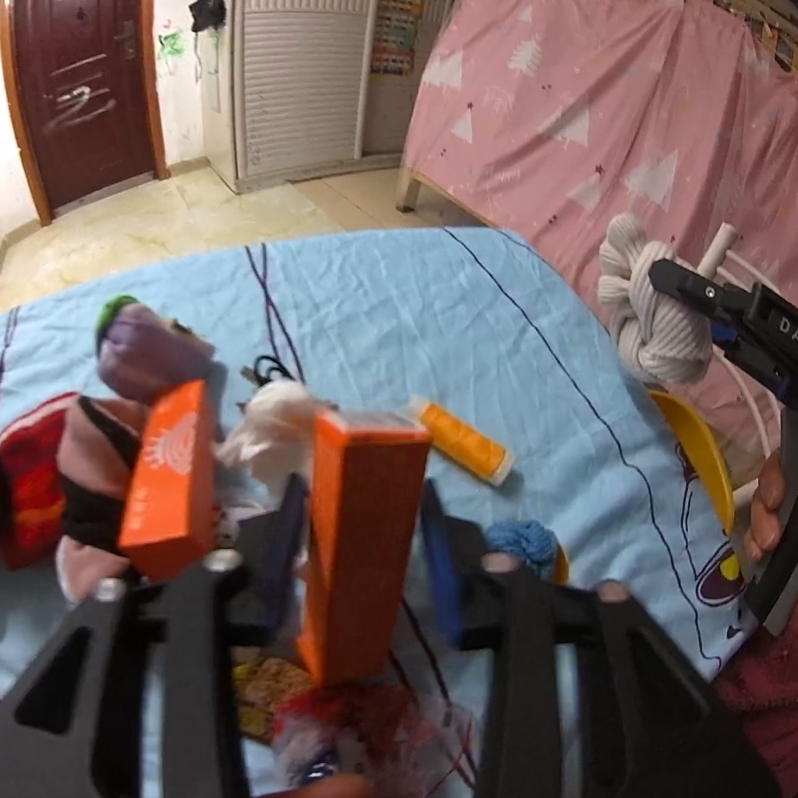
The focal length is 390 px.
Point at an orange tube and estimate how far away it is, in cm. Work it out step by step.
Position in the image: (465, 445)
Edges: (406, 409), (509, 474)
Apparent size = √((509 − 406)² + (474 − 409)²) = 122 px
Real size ≈ 5.8 cm
Distance = focal length × real size ÷ apparent size = 390 × 5.8 ÷ 122 = 18.5 cm
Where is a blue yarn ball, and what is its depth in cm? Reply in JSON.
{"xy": [522, 546], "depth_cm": 12.8}
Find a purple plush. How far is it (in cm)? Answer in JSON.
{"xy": [147, 354], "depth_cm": 15.4}
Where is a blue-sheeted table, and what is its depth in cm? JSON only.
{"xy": [387, 303], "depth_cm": 24.4}
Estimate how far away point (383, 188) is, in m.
1.971
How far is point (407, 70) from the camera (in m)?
1.682
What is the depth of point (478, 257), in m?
0.289
